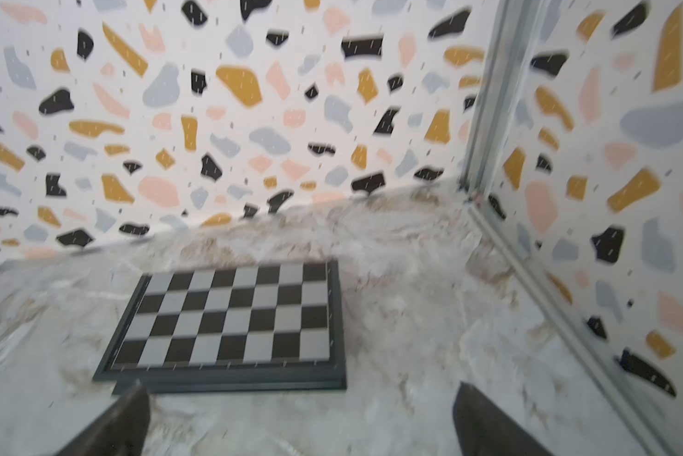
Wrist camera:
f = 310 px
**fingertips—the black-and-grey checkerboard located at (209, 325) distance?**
25.6 centimetres

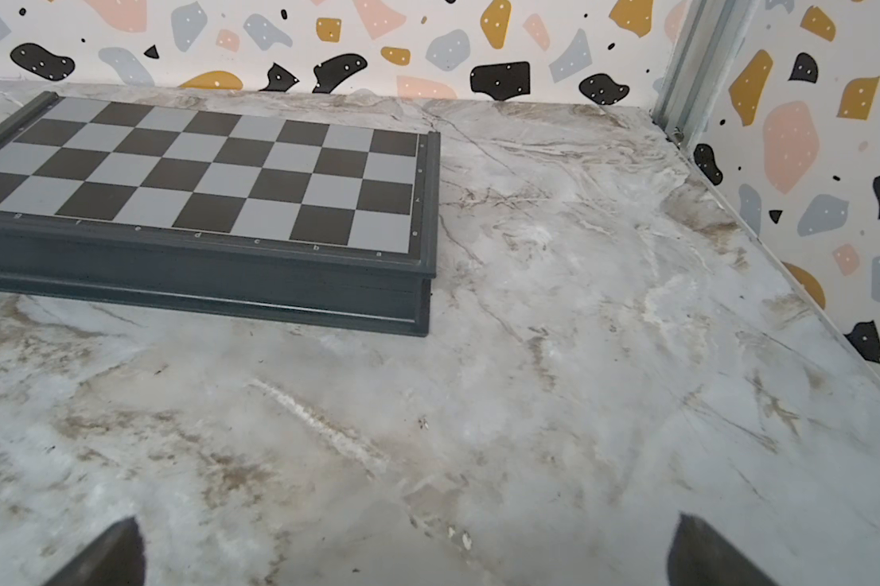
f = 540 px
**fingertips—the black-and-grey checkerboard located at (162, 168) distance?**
24.1 centimetres

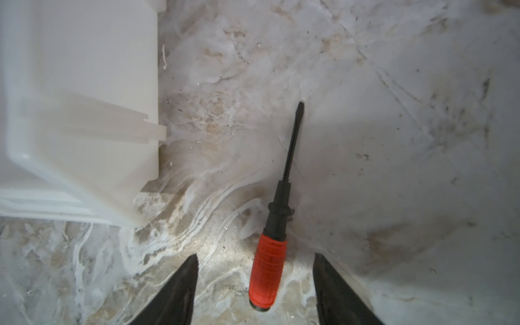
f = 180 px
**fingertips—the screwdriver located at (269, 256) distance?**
1.8 centimetres

